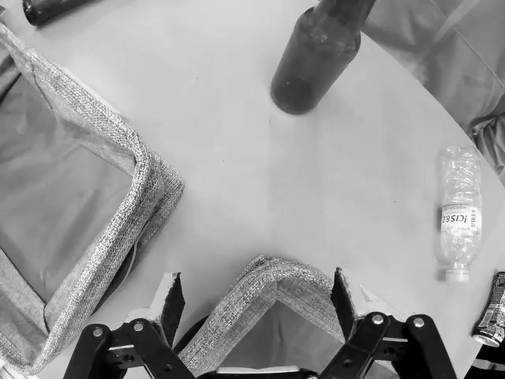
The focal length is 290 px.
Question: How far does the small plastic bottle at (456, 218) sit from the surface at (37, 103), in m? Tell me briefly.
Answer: About 0.499 m.

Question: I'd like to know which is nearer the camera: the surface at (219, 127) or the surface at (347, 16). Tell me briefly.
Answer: The surface at (347, 16), I think.

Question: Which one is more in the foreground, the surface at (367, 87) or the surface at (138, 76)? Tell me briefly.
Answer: Should be the surface at (138, 76).

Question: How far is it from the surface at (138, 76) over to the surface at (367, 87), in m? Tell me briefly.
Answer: Approximately 0.271 m.

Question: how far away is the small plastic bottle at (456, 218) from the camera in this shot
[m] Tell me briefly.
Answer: Maybe 0.271 m.

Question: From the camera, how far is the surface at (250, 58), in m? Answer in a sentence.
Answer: The surface at (250, 58) sits about 0.298 m away.

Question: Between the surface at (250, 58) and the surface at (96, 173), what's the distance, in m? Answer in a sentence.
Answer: It comes to 0.207 m.

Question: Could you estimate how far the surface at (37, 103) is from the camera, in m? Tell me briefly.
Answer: Approximately 0.243 m.

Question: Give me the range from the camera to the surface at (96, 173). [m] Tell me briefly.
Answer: Roughly 0.247 m.

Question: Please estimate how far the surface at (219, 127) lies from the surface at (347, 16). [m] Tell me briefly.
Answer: Roughly 0.164 m in a straight line.

